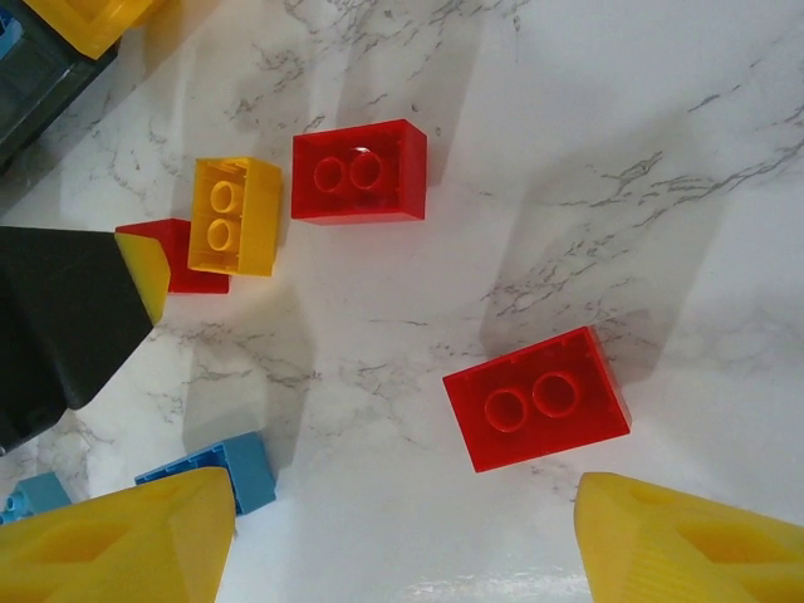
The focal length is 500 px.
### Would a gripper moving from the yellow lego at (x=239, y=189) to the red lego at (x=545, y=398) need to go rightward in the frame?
Yes

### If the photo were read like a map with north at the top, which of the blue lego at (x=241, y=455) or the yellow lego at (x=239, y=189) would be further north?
The yellow lego

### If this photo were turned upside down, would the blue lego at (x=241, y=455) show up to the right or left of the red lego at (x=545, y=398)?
Right

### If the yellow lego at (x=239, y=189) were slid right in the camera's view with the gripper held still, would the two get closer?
Yes

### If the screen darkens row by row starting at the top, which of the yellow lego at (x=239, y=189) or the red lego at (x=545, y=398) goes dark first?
The yellow lego

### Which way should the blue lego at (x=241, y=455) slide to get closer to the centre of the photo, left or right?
Right

